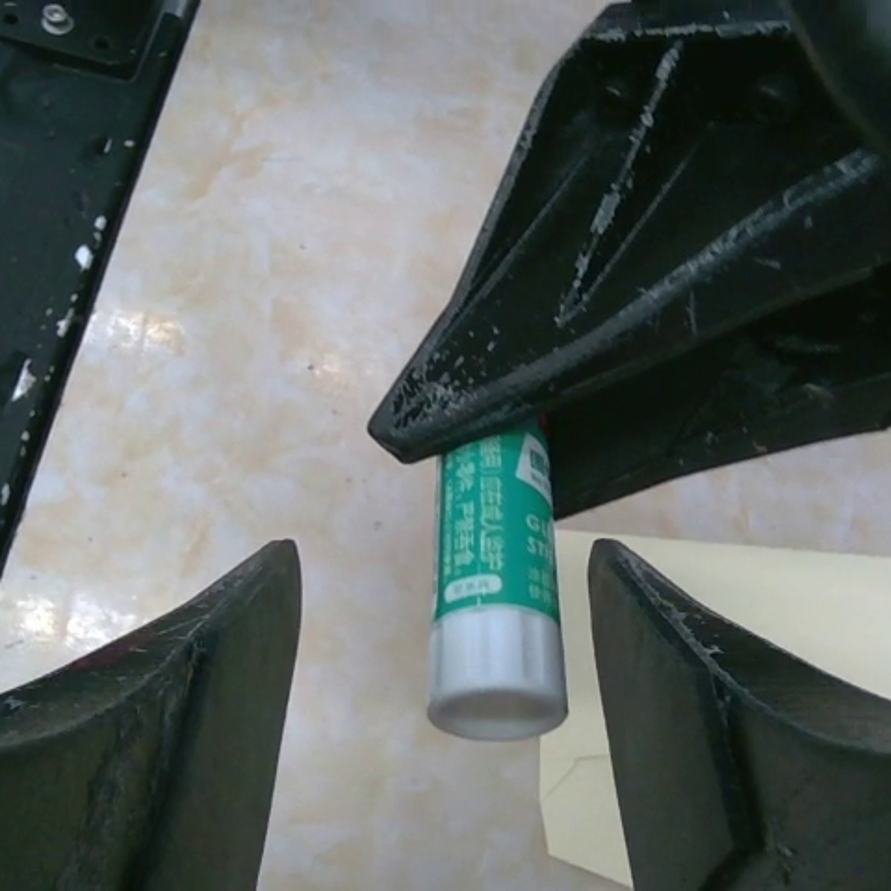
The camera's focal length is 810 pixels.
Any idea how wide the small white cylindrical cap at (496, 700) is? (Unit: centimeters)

1.8 cm

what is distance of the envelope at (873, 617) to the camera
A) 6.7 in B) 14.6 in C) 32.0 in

B

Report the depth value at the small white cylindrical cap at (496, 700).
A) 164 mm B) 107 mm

B

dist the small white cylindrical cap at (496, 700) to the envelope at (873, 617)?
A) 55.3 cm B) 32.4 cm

B

